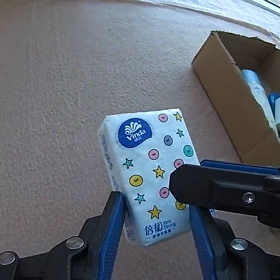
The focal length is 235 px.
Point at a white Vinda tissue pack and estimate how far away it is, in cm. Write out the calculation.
Pixel: (150, 172)
Edges: (137, 112), (174, 236)
Span in pixels = √((174 - 137)² + (236 - 112)²) = 129 px
Actual span ≈ 7.0 cm
Distance from the camera = focal length · actual span / span in pixels = 235 · 7.0 / 129 = 12.8 cm
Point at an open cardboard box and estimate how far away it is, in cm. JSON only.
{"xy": [226, 84], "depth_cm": 26.7}
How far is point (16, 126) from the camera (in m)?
0.187
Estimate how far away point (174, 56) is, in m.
0.322
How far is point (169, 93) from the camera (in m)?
0.280
